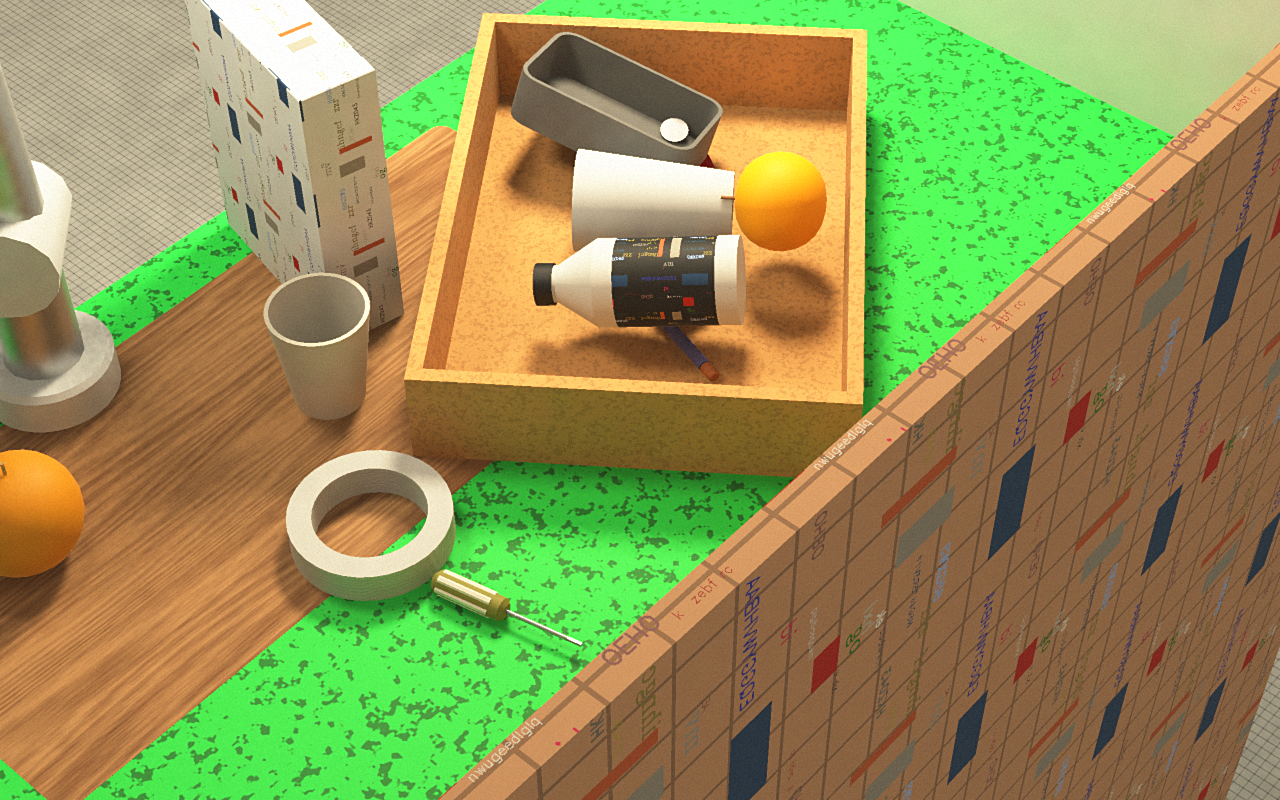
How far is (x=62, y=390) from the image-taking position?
1445 millimetres

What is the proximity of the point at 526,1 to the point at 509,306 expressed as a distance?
1.763 m

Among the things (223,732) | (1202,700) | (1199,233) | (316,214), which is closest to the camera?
(1199,233)

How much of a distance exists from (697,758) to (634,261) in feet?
1.778

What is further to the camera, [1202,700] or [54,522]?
[1202,700]

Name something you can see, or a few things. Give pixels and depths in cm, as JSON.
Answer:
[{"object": "cup", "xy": [647, 199], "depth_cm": 152.7}]

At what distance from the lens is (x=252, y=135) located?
1.470 metres

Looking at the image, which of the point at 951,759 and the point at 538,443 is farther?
the point at 538,443

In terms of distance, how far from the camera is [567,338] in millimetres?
1523

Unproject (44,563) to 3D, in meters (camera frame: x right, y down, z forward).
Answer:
(-0.377, 0.104, 1.350)

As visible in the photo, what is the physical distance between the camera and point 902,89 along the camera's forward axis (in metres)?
1.721

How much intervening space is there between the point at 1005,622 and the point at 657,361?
36.1 cm

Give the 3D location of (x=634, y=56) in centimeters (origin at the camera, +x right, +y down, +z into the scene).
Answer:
(-0.4, -27.0, 167.5)

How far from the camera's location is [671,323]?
147.1 cm

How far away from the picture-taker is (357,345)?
4.687 ft

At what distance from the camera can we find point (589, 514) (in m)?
1.414

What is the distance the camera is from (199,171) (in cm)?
295.6

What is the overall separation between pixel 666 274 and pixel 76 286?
1.548 meters
